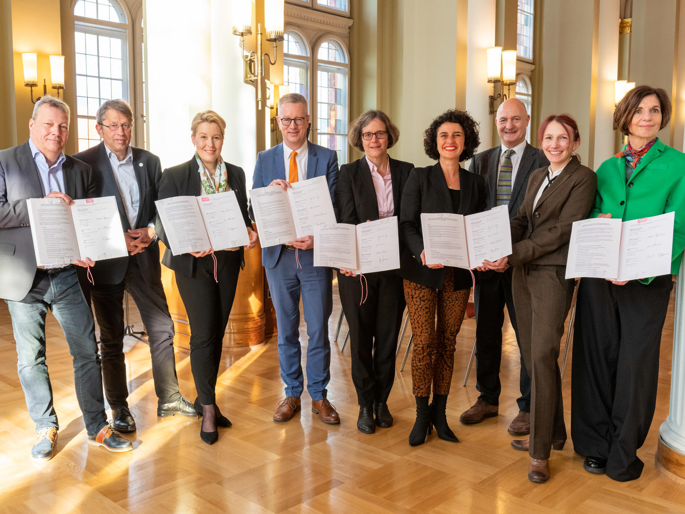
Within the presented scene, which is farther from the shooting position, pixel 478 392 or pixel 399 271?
pixel 478 392

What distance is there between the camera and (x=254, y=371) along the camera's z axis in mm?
4427

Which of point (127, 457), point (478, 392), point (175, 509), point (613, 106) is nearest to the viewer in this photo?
point (175, 509)

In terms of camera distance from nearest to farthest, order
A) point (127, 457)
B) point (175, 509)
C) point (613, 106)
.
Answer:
point (175, 509), point (127, 457), point (613, 106)

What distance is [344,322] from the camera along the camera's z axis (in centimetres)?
608

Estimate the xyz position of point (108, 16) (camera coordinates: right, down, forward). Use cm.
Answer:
(-330, -339, 860)

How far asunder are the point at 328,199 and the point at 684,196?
158 cm

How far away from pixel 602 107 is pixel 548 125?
8809 millimetres

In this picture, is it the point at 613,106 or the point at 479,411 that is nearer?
the point at 479,411

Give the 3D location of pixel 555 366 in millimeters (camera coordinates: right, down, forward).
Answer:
(929, 476, 2682)

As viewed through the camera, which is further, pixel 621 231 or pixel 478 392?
pixel 478 392

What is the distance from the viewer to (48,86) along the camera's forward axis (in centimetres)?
761

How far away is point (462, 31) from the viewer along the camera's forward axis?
582cm

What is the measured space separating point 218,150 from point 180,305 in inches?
94.3

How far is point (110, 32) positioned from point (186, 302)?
22.7 ft

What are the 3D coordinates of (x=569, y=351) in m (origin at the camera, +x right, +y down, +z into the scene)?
(1.87, 0.78, 5.07)

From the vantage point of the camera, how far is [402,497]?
8.25 ft

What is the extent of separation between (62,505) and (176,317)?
2835mm

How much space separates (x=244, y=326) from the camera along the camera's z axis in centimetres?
513

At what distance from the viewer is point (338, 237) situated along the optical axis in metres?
2.99

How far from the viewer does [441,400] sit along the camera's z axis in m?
3.11

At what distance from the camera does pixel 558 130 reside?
8.54 ft

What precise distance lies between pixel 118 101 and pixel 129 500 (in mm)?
1879
